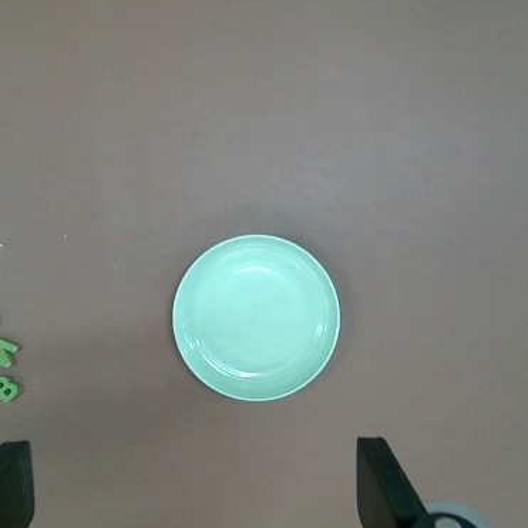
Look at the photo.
Prompt: How far from the camera would you say the mint plate is?
1) 423 millimeters 2) 1067 millimeters 3) 672 millimeters
Response: 3

Prompt: What's the mint plate's width?
1) 549 millimeters 2) 198 millimeters 3) 330 millimeters 4) 915 millimeters
Response: 2

